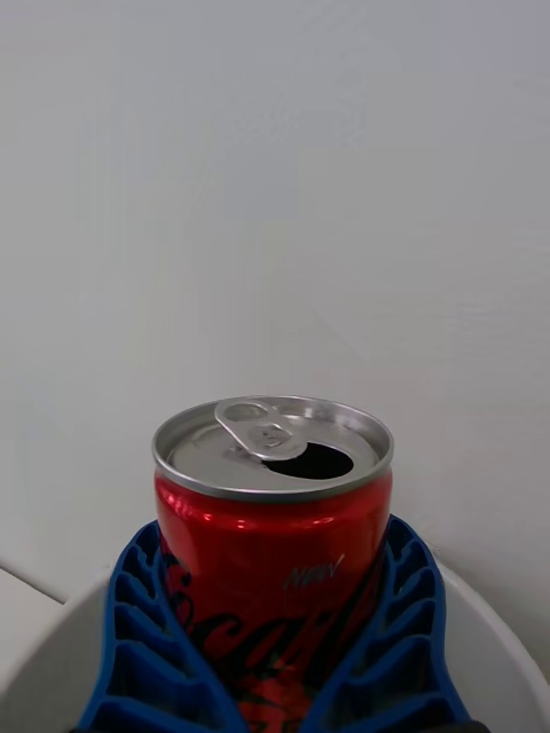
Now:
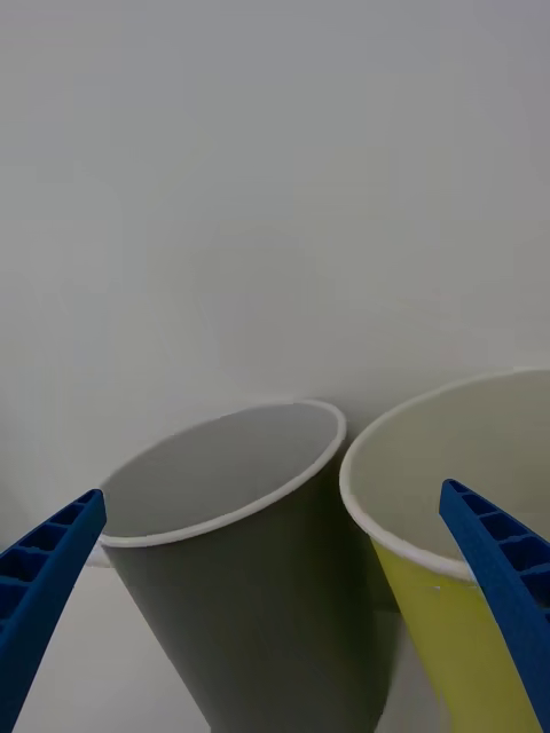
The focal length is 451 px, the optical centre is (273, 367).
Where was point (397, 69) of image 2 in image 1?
out of view
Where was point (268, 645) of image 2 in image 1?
out of view
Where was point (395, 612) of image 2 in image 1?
out of view
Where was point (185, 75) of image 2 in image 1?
out of view
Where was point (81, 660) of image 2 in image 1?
out of view
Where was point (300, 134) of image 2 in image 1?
out of view
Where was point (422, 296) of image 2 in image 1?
out of view
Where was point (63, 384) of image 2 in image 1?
out of view
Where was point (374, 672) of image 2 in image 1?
out of view
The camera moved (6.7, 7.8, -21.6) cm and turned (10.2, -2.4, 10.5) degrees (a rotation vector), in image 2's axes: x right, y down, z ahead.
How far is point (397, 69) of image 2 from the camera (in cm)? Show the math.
In image 1: out of view, so can't triangulate
Estimated depth ~ 27.9 cm
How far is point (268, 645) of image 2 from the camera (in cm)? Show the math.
In image 1: out of view, so can't triangulate
Estimated depth ~ 28.1 cm
